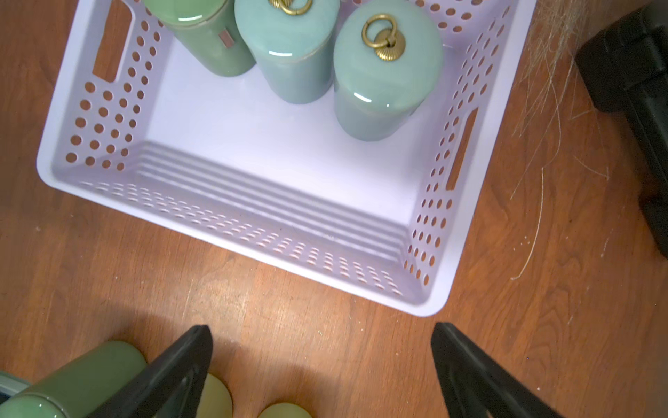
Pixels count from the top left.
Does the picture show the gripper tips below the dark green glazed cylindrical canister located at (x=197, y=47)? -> yes
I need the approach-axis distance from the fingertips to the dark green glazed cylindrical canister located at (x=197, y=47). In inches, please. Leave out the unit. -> 7.2
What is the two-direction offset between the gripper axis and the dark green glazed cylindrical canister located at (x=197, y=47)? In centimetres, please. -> 11.5 left, 11.2 up
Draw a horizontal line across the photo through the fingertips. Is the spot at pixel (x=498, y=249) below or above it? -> above
